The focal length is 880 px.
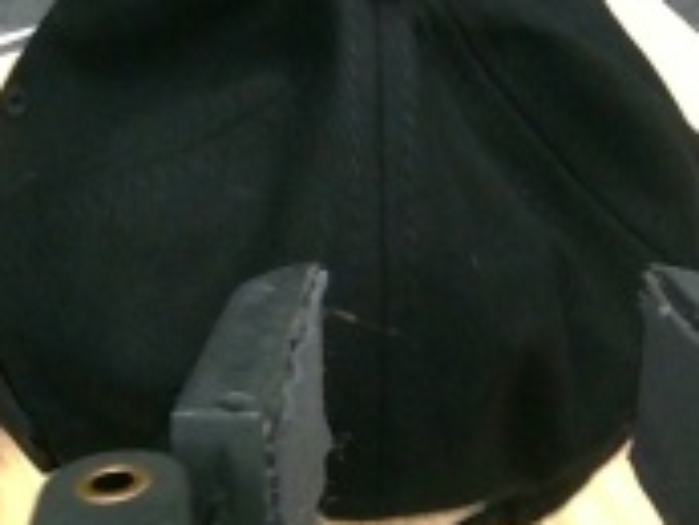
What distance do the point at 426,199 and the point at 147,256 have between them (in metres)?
0.056

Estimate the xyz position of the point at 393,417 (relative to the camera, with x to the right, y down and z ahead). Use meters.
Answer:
(0.008, 0.029, 0.162)

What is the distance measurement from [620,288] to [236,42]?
96mm

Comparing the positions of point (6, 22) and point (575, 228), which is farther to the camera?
point (6, 22)

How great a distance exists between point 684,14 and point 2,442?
148.7 cm

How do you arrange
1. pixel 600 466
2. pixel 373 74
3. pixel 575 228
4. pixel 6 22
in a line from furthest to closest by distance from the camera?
pixel 6 22, pixel 600 466, pixel 575 228, pixel 373 74

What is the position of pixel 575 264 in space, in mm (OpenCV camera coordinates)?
(47, 0, 181)

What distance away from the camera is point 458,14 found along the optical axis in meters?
0.165

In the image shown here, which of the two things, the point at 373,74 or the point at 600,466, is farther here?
the point at 600,466

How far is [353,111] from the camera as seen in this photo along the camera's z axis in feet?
0.509

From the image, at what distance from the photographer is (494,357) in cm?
16.6

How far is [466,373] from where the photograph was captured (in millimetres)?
165

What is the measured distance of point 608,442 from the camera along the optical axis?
0.659ft

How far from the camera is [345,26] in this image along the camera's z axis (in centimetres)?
15.7

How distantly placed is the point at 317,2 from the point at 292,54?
0.011 m

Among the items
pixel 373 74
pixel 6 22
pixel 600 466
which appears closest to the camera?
pixel 373 74

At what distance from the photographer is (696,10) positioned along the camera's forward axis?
155.8 cm

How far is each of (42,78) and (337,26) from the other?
0.087m

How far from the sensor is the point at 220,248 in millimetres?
168

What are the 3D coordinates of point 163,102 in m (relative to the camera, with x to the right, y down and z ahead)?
(-0.038, -0.033, 0.185)

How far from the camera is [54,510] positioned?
0.218 ft

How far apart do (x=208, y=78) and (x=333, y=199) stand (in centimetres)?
4.6

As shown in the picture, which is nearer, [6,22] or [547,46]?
[547,46]
